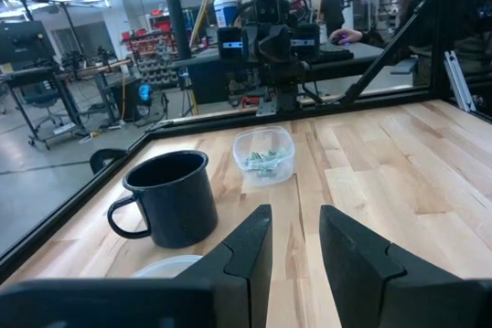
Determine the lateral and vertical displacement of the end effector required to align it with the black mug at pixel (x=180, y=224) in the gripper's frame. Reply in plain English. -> Move the gripper 3.8 inches left and 3.7 inches down.
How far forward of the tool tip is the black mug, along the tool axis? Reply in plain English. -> 6.0 inches more.
